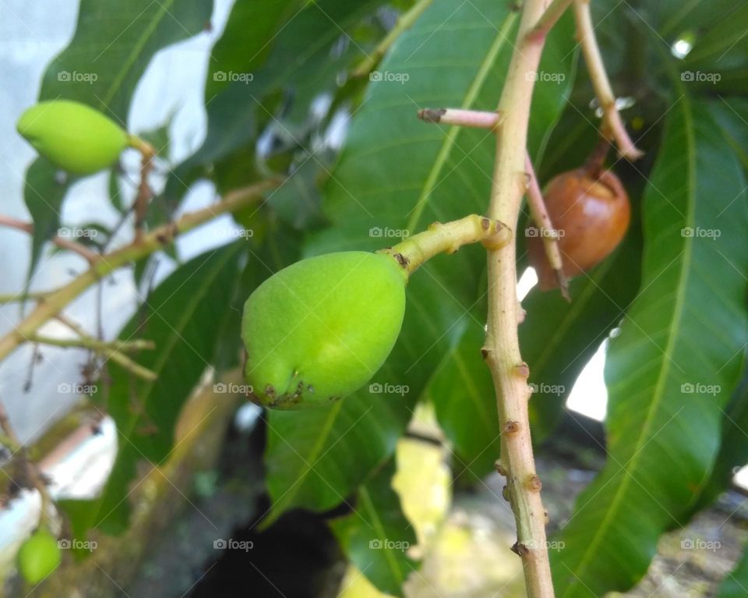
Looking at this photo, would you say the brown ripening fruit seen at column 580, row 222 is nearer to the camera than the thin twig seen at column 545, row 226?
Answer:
no
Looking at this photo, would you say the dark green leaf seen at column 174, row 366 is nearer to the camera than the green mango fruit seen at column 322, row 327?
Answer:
no
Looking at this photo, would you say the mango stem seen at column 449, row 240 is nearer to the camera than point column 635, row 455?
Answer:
yes
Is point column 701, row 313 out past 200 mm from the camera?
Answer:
yes
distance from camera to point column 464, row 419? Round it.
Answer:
32 cm
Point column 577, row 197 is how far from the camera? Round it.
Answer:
26 cm
